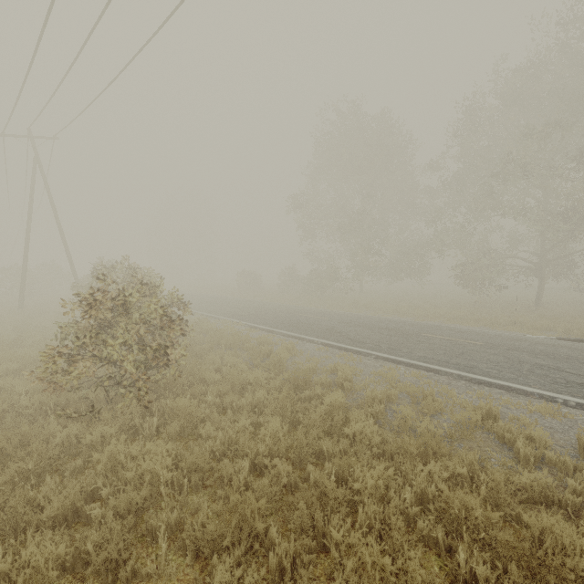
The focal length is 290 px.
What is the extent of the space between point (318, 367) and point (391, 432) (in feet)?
11.6

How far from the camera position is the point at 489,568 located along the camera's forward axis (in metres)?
2.93

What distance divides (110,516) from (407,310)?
741 inches

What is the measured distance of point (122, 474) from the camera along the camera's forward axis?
4.16 metres

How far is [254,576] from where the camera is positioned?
2.79m

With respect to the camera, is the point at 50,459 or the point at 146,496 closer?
the point at 146,496

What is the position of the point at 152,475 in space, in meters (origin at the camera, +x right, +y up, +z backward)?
(-2.12, -2.80, -4.44)

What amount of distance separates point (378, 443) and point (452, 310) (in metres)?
17.0

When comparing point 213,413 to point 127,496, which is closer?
point 127,496

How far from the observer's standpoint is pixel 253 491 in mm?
4184

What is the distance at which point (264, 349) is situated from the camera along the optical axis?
10141mm

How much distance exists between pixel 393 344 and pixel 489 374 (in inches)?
134

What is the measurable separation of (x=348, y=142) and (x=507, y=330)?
20.7 meters

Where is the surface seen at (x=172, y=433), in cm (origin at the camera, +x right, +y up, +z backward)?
(-211, -252, -518)

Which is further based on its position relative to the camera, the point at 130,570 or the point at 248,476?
the point at 248,476

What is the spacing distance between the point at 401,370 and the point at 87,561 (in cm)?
796

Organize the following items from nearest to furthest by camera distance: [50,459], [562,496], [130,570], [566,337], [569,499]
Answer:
[130,570] < [569,499] < [562,496] < [50,459] < [566,337]

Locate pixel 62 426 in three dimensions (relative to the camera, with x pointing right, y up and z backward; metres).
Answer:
(-4.04, -2.37, -5.14)

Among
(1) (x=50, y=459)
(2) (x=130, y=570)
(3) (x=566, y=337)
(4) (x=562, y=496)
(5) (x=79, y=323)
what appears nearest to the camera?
(2) (x=130, y=570)

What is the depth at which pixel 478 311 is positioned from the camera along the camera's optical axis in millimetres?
19438

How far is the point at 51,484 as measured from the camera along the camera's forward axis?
3.94 meters

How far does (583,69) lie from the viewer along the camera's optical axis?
1611 centimetres
